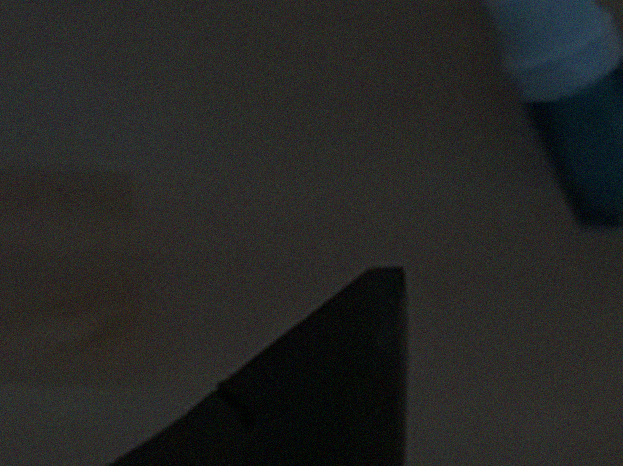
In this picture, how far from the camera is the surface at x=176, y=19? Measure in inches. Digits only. 6.3
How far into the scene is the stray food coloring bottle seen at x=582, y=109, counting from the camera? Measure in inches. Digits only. 5.5
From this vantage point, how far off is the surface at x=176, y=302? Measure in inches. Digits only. 7.2
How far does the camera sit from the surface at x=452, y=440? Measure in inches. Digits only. 7.4
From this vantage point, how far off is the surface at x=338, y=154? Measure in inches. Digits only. 6.5
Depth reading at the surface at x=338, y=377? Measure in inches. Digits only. 3.1
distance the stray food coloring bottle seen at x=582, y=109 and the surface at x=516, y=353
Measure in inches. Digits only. 2.2
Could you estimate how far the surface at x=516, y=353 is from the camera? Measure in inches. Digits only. 7.0
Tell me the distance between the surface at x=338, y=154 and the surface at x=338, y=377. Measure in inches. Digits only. 3.5
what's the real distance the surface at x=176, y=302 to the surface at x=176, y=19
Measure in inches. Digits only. 2.0
